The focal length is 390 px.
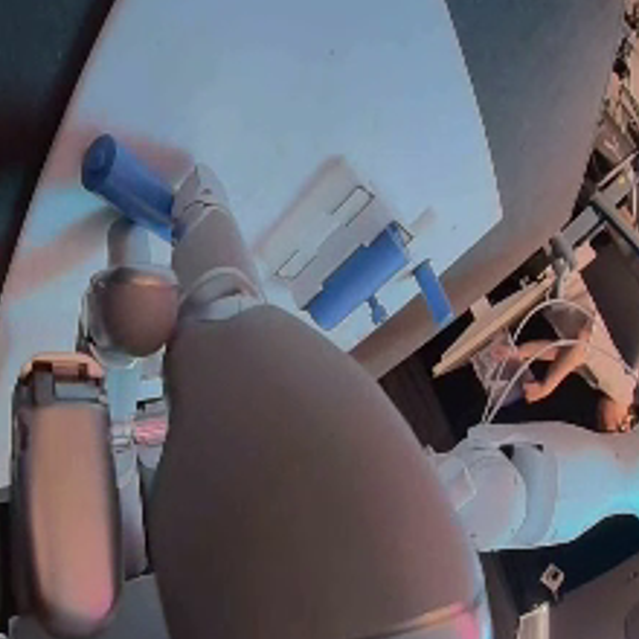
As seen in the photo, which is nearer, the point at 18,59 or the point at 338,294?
the point at 18,59

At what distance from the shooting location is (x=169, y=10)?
0.267 feet

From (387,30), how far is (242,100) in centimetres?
5.8

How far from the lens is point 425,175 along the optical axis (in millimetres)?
227

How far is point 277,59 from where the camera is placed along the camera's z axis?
113 millimetres

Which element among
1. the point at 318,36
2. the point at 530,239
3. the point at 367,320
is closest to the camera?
the point at 318,36

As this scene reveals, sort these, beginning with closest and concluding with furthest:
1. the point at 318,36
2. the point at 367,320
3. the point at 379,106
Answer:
the point at 318,36 < the point at 379,106 < the point at 367,320

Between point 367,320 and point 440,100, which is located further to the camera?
point 367,320

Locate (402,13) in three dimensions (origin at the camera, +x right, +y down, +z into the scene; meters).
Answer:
(0.034, -0.087, 0.127)

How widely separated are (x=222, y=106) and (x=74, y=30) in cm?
5.0

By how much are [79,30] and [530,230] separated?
0.59m

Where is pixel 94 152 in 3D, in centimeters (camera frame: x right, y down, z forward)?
(-6.2, -4.0, 9.4)

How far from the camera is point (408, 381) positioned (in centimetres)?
243.7

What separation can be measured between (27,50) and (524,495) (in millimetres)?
485

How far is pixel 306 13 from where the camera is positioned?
0.11 m

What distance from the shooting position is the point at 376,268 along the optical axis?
0.21m

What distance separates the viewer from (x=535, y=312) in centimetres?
175.4

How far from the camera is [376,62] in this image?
138 mm

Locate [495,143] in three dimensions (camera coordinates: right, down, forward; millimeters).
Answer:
(125, -94, 254)

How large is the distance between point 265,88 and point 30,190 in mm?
79

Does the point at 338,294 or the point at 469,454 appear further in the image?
the point at 469,454

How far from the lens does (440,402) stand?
8.266 ft

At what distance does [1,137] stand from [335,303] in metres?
0.17
